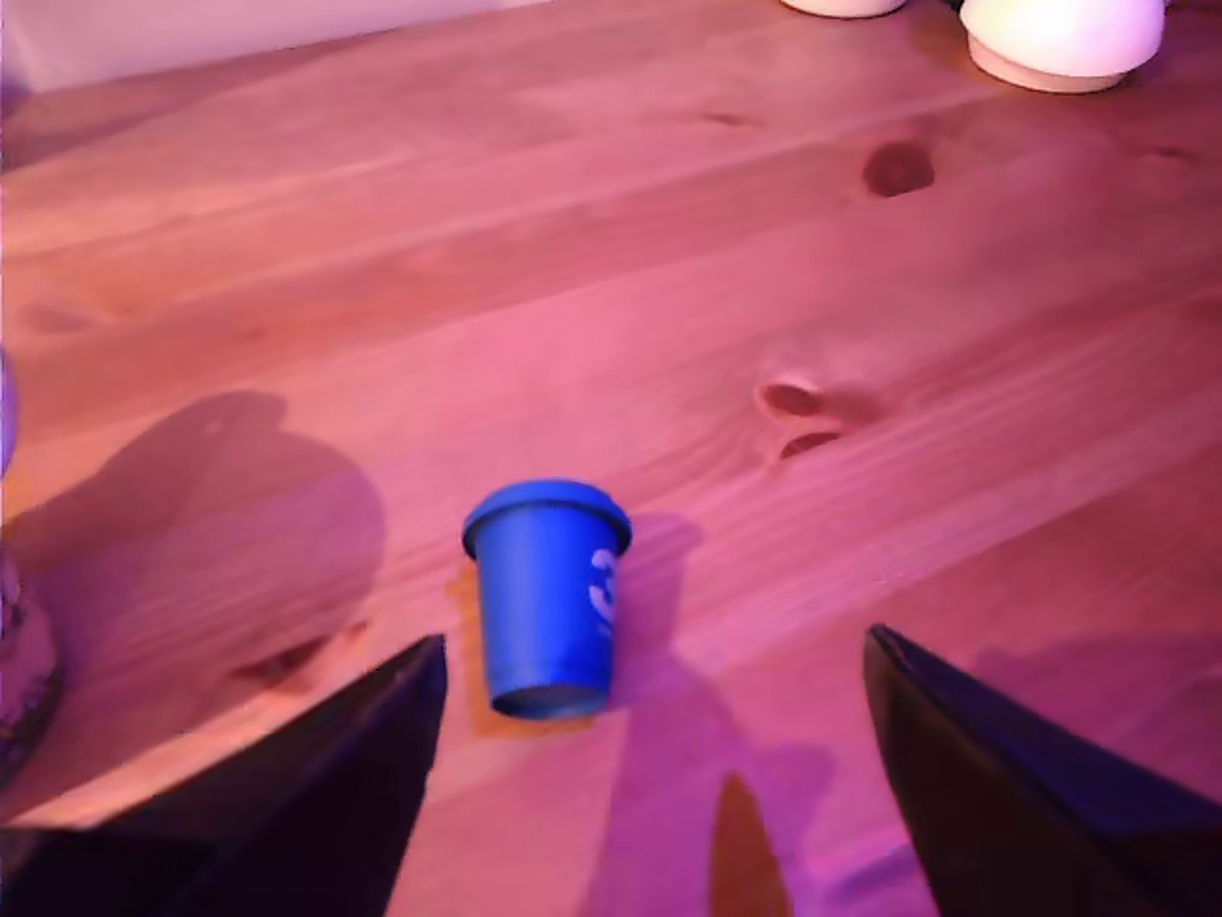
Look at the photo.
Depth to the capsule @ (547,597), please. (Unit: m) 0.170 metres
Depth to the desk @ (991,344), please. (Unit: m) 0.264 metres
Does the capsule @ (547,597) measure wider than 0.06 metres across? nope
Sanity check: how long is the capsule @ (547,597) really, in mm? 49 millimetres
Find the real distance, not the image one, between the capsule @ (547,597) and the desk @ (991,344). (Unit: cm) 17.1 centimetres
